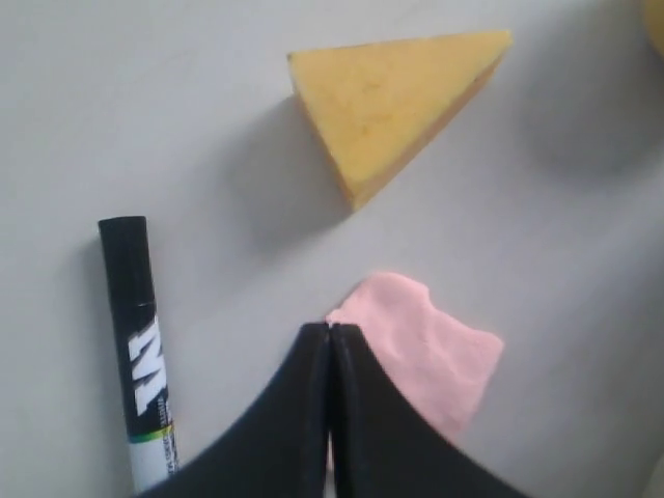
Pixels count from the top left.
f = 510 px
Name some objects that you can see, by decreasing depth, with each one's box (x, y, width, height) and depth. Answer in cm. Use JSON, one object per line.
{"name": "pink cloth", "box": [327, 273, 176, 169], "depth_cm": 17.4}
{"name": "yellow object", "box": [288, 31, 223, 178], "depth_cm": 15.4}

